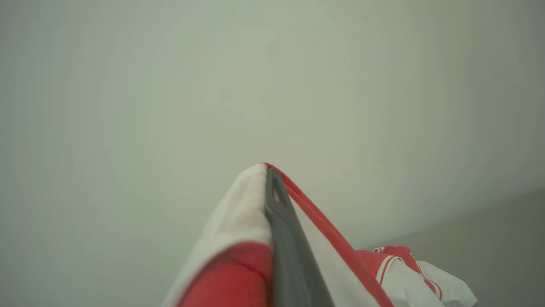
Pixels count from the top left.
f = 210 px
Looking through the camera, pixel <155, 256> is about 0.645 m away.
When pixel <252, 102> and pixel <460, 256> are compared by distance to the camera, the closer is pixel <460, 256>.
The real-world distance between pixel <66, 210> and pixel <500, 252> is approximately 1.103 m.
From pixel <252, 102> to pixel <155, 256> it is 0.566 m.
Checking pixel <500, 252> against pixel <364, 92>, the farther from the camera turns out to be pixel <364, 92>.
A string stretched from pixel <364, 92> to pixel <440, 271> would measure 0.497 m.
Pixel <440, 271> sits 0.347 m from the camera.
